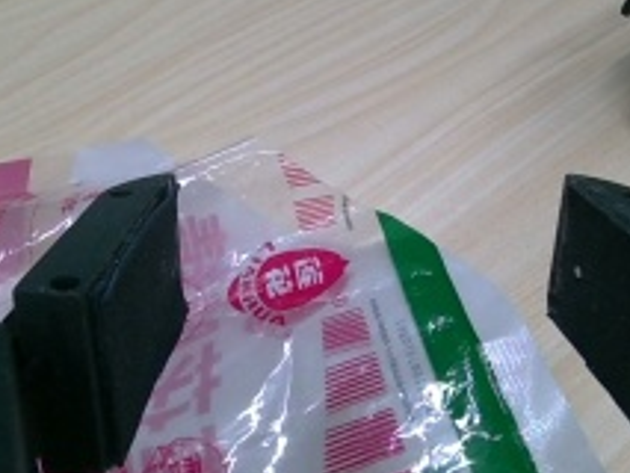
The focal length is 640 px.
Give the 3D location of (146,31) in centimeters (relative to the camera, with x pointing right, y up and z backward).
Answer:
(-7.2, 8.8, -27.3)

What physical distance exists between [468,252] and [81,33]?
0.18 meters

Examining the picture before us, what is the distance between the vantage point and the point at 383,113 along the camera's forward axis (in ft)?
0.81

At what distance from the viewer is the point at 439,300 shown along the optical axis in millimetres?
144

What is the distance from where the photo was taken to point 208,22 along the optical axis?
0.907ft

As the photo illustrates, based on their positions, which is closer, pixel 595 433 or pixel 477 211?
pixel 595 433

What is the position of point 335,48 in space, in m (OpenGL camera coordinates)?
(0.009, 0.079, -0.269)

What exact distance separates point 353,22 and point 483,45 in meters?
0.06

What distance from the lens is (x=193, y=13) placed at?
28.0 centimetres

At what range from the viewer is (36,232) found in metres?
0.16

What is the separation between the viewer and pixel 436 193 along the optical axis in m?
0.22

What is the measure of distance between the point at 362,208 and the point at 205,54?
133 millimetres

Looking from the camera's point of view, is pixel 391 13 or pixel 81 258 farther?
pixel 391 13

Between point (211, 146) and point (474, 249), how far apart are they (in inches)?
3.97

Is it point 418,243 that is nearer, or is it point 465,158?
point 418,243

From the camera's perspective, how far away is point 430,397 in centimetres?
12.9

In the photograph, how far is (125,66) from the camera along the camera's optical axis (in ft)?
0.85

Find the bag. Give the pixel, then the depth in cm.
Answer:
(368, 400), 13.2 cm
